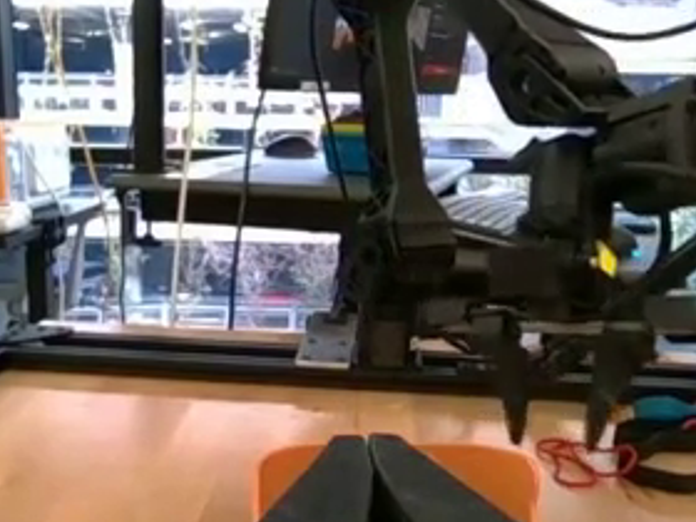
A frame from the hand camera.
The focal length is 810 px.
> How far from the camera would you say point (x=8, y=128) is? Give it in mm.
Approximately 2071 mm
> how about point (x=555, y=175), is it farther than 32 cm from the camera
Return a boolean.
True
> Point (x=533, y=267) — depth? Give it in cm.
Approximately 51.9 cm
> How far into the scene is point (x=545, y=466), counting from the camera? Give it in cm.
Approximately 59.0 cm
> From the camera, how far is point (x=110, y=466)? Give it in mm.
Approximately 549 mm
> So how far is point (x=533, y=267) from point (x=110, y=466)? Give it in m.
Approximately 0.318 m
